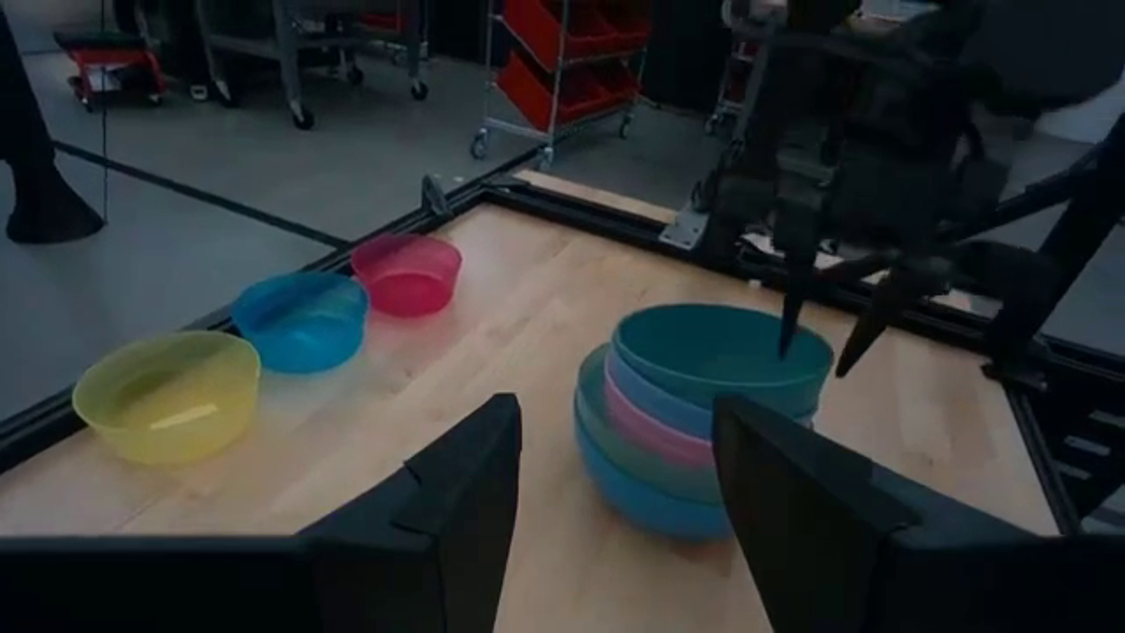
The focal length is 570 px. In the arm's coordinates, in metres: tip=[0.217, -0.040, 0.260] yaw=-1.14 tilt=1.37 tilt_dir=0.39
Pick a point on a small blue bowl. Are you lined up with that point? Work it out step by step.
Small blue bowl: at (674, 517)
Going straight down, the gripper lands: below the picture
Gap right in the picture ≈ 0.099 m
Gap up in the picture ≈ 0.159 m
Picture right, in the arm's axes = (cos(yaw), sin(yaw)) = (cos(-1.14), sin(-1.14)) = (0.418, -0.909)
Picture up, in the arm's axes = (-sin(yaw), cos(yaw)) = (0.909, 0.418)
Move = gap right × picture right + gap up × picture up = 0.099 × (0.418, -0.909) + 0.159 × (0.909, 0.418) = (0.186, -0.024) m
Target = tip + move = (0.217, -0.040) + (0.186, -0.024) = (0.403, -0.064) m
Length of the move = √(0.186² + (-0.024)²) = 0.188 m
Lined up (within 0.02 m)? 0.188 ≥ 0.02, so no
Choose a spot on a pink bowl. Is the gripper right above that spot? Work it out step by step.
Pink bowl: at (661, 440)
Going straight down, the gripper lands: below the picture
Gap right in the picture ≈ 0.079 m
Gap up in the picture ≈ 0.176 m
Picture right, in the arm's axes = (cos(yaw), sin(yaw)) = (cos(-1.14), sin(-1.14)) = (0.418, -0.909)
Picture up, in the arm's axes = (-sin(yaw), cos(yaw)) = (0.909, 0.418)
Move = gap right × picture right + gap up × picture up = 0.079 × (0.418, -0.909) + 0.176 × (0.909, 0.418) = (0.193, 0.002) m
Target = tip + move = (0.217, -0.040) + (0.193, 0.002) = (0.410, -0.038) m
Length of the move = √(0.193² + 0.002²) = 0.193 m
Lined up (within 0.02 m)? 0.193 ≥ 0.02, so no
